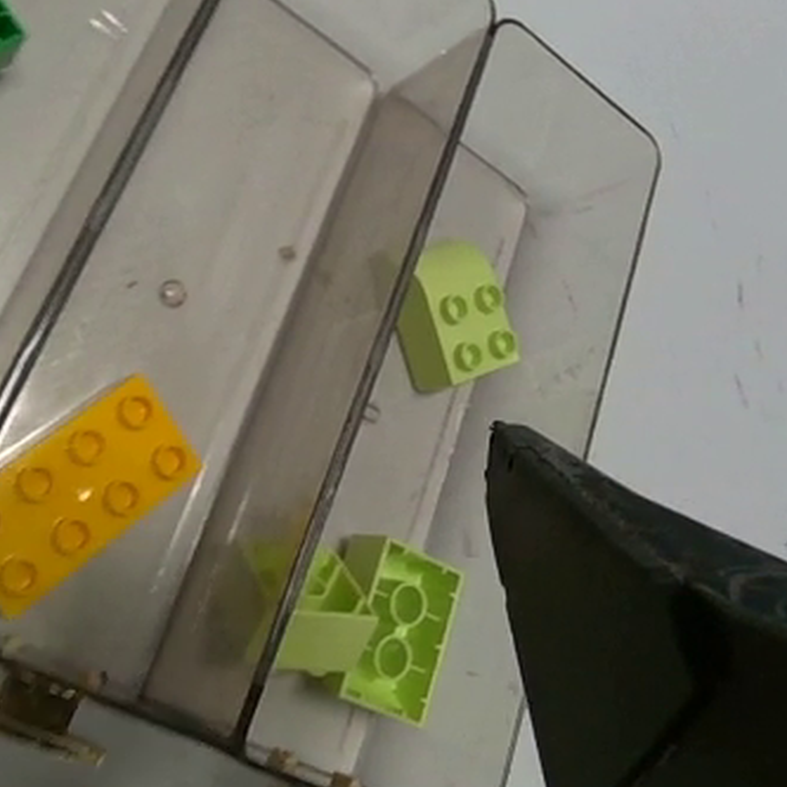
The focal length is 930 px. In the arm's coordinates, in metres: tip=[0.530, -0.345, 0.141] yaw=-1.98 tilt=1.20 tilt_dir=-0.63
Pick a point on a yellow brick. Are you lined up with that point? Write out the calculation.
Yellow brick: at (79, 485)
Spot straight below the gripper: (50, 491)
Gap right in the picture ≈ 0.008 m
Gap up in the picture ≈ 0.001 m
Picture right, in the arm's axes = (cos(yaw), sin(yaw)) = (cos(-1.98), sin(-1.98)) = (-0.398, -0.917)
Picture up, in the arm's axes = (-sin(yaw), cos(yaw)) = (0.917, -0.398)
Move = gap right · picture right + gap up · picture up = 0.008 · (-0.398, -0.917) + 0.001 · (0.917, -0.398) = (-0.002, -0.008) m
Goal = tip + move = (0.530, -0.345) + (-0.002, -0.008) = (0.528, -0.353) m
Length of the move = √((-0.002)² + (-0.008)²) = 0.008 m
Lined up (within 0.02 m)? 0.008 < 0.02, so yes
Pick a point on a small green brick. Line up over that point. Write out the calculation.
Small green brick: at (457, 336)
Spot straight below the gripper: (50, 491)
Gap right in the picture ≈ 0.133 m
Gap up in the picture ≈ 0.056 m
Picture right, in the arm's axes = (cos(yaw), sin(yaw)) = (cos(-1.98), sin(-1.98)) = (-0.398, -0.917)
Picture up, in the arm's axes = (-sin(yaw), cos(yaw)) = (0.917, -0.398)
Move = gap right · picture right + gap up · picture up = 0.133 · (-0.398, -0.917) + 0.056 · (0.917, -0.398) = (-0.002, -0.144) m
Goal = tip + move = (0.530, -0.345) + (-0.002, -0.144) = (0.528, -0.489) m
Length of the move = √((-0.002)² + (-0.144)²) = 0.144 m
Already lined up (within 0.02 m)? 0.144 ≥ 0.02, so no
